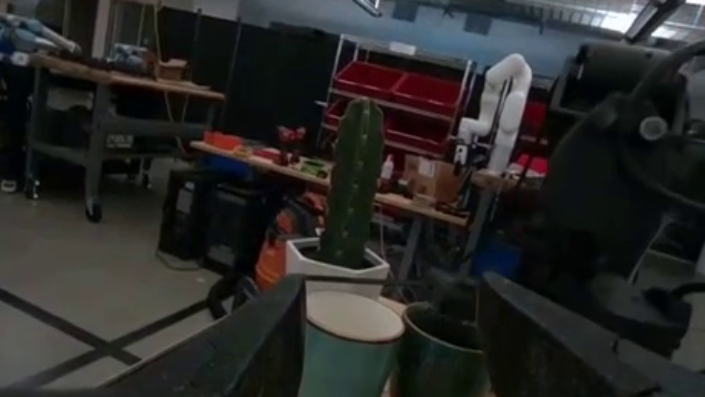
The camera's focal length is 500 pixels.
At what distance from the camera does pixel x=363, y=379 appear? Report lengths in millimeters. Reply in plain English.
Pixel x=363, y=379 sits 398 mm from the camera.
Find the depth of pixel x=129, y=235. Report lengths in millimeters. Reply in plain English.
Pixel x=129, y=235 is at a depth of 3215 mm.
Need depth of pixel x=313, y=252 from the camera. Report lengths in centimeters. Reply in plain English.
The depth of pixel x=313, y=252 is 67.8 cm.
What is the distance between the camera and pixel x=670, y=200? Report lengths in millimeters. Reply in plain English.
The distance from the camera to pixel x=670, y=200 is 257 mm.
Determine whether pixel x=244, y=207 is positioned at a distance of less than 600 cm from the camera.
yes
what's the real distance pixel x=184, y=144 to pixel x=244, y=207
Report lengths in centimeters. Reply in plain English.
The real-world distance between pixel x=184, y=144 and pixel x=244, y=207 is approximately 143.1 cm.
